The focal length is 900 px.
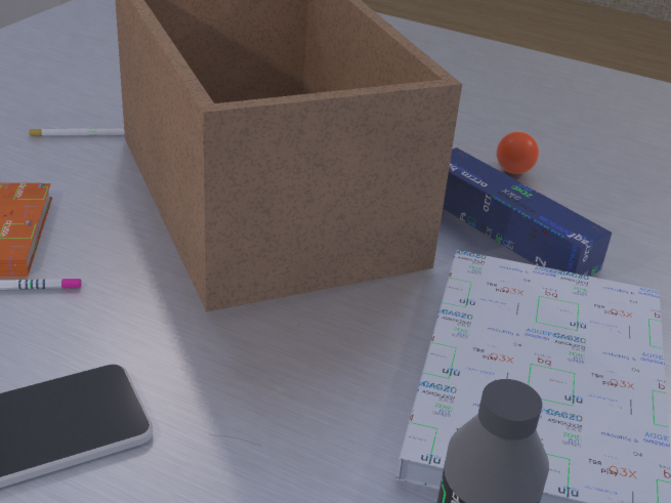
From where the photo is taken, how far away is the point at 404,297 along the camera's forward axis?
736 mm

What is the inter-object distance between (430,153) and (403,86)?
6.3cm

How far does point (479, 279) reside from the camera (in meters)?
0.73

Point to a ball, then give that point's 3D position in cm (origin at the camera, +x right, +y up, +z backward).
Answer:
(517,153), at (18.1, 9.8, -89.6)

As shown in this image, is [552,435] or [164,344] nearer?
[552,435]

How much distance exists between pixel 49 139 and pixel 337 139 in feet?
1.26

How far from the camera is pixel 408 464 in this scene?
0.57 metres

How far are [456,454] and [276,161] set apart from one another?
27.4 cm

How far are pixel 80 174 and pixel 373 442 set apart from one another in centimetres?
42.4

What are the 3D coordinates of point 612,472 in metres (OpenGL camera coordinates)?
(0.174, -0.139, -0.565)

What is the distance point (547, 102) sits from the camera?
1.08 m

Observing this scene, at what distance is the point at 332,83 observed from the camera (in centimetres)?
88.6

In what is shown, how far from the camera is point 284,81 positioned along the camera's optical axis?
950mm

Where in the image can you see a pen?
[76,132]

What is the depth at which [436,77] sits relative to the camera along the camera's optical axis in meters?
0.69

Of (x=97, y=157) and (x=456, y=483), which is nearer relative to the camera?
(x=456, y=483)

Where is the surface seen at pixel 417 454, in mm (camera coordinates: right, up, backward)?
(52, -128, -567)

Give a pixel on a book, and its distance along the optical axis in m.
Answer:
[574,374], 0.640 m

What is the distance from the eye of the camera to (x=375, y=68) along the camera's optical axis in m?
0.79

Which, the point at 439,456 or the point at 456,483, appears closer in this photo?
the point at 456,483

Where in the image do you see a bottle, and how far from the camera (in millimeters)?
(497, 455), 447 millimeters
